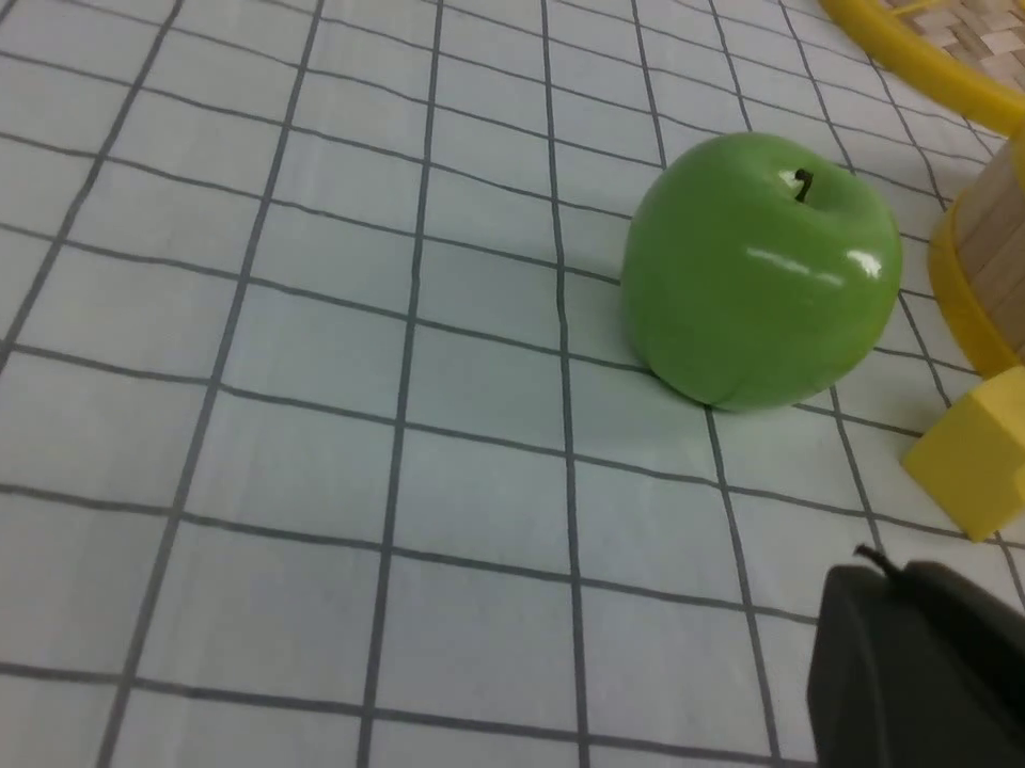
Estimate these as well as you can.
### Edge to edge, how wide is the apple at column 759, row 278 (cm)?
7.6 cm.

